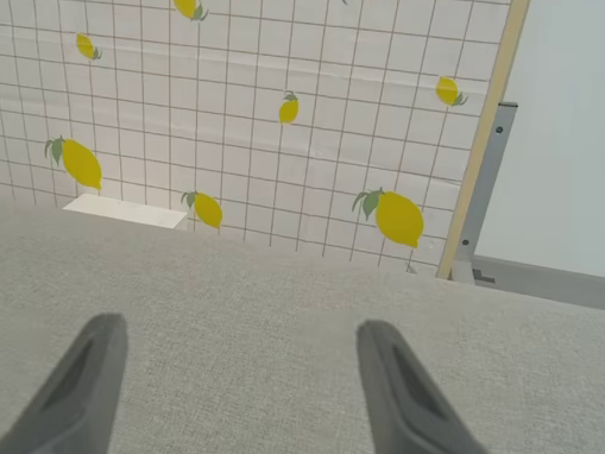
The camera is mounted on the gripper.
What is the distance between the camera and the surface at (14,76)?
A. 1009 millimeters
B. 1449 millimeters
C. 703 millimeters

A

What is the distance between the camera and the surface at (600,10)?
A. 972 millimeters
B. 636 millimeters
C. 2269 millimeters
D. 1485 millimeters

A

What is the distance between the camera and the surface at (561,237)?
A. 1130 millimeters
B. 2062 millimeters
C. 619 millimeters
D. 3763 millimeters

A

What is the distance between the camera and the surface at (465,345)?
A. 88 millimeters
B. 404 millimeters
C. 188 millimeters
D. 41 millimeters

B

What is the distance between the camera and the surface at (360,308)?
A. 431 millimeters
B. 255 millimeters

A

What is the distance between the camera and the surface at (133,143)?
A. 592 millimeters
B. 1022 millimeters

B

